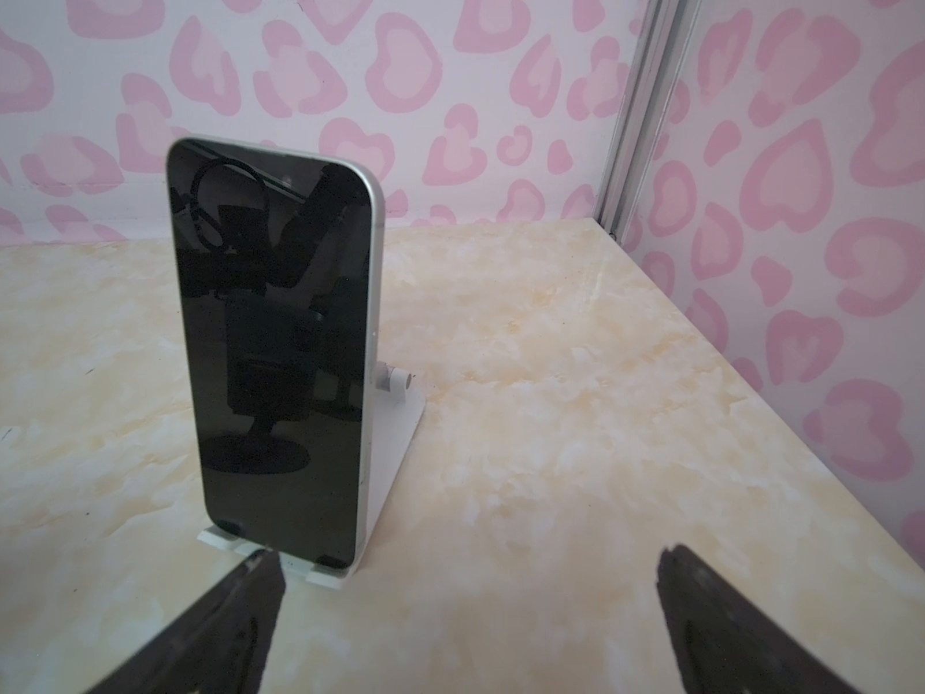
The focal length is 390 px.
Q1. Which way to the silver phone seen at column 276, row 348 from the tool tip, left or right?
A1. Looks like left.

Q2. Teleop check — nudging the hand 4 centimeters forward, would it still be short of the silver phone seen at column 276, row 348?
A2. yes

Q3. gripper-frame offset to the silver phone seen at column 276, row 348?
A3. Shift 6.3 centimeters to the left, 2.8 centimeters up and 5.7 centimeters forward.

